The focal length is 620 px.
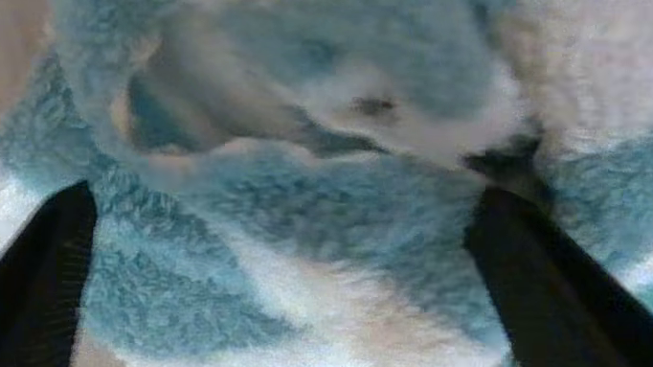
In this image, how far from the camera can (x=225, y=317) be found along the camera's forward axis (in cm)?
14.6

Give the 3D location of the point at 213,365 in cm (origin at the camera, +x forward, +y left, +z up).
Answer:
(15.3, 2.9, -4.7)

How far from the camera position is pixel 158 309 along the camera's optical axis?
0.15m

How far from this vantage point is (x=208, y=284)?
0.463 feet

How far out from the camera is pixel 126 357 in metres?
0.15

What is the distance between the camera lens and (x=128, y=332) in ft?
0.49

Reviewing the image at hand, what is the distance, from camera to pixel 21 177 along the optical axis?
0.13 meters

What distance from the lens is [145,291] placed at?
0.14 metres

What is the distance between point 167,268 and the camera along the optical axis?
0.14 m

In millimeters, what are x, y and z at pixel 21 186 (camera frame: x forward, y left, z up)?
(134, 70, 0)

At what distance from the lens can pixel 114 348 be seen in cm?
15.3
